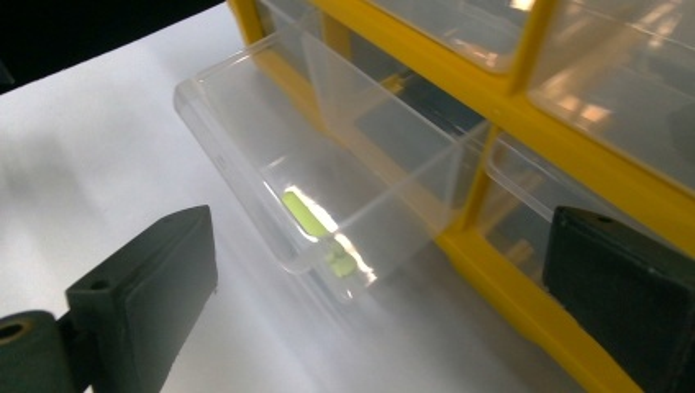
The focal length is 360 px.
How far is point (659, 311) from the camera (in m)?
0.063
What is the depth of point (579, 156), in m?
0.109
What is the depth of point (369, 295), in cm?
20.8
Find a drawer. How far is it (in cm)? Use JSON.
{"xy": [348, 177], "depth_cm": 25.9}
